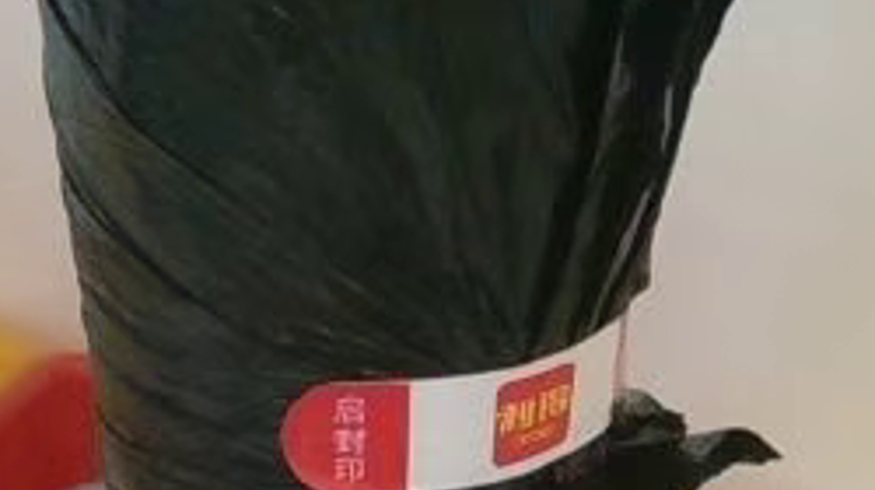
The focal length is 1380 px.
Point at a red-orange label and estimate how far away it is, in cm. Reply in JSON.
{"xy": [449, 425], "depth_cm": 9.9}
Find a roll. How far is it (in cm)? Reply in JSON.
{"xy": [414, 1], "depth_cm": 8.1}
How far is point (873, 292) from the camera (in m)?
0.30
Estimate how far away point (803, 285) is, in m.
0.30
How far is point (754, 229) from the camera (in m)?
0.30
